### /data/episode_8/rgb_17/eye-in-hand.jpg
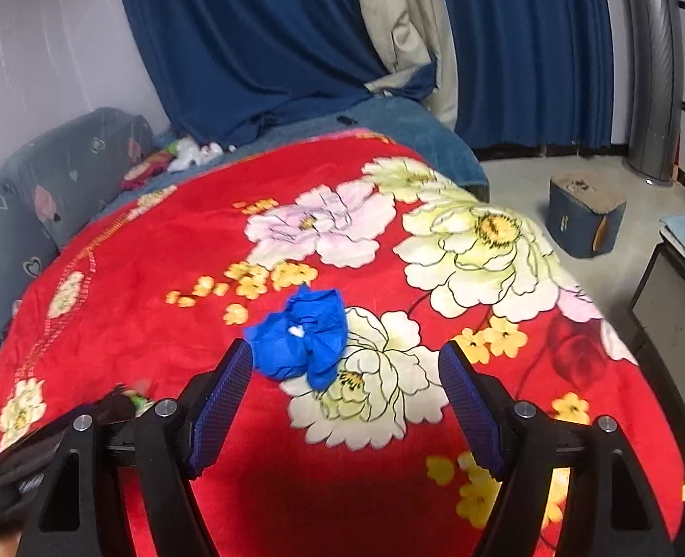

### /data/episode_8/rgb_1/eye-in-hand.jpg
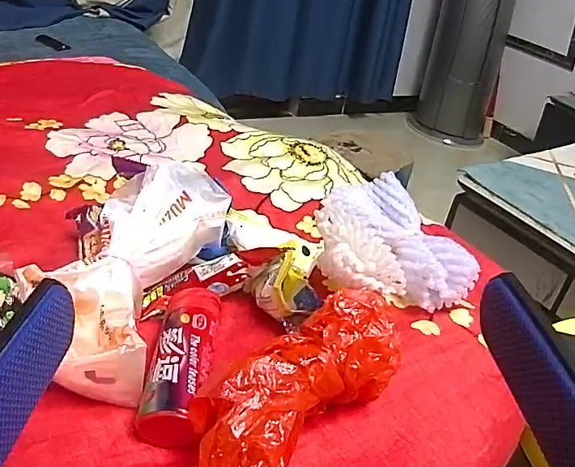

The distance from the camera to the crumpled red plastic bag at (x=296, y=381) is 22 cm.
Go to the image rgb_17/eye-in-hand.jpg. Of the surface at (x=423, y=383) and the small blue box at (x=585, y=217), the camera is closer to the surface at (x=423, y=383).
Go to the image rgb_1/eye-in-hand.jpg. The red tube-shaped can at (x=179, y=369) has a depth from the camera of 23 cm.
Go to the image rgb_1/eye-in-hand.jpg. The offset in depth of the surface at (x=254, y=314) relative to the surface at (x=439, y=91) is -208 cm.
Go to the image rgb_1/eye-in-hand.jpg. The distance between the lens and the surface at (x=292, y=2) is 193 cm.
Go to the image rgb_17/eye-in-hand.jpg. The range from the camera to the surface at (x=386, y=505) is 13 cm.
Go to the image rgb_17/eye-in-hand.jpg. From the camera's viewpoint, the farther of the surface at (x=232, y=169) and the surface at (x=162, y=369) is the surface at (x=232, y=169).
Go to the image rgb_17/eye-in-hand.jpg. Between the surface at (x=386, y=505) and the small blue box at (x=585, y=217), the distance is 112 cm.
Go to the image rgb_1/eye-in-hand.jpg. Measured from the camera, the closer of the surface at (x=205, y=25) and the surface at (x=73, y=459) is the surface at (x=73, y=459).
